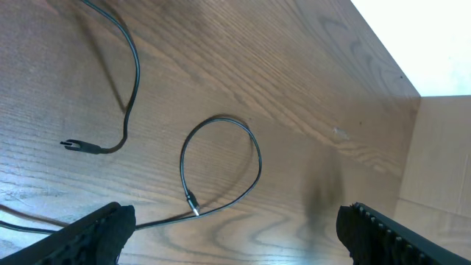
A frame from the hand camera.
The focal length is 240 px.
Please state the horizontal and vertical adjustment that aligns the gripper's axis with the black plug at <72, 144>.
Left: 7.3 in; down: 2.3 in.

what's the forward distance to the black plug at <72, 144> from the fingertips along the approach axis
Approximately 6.4 in.

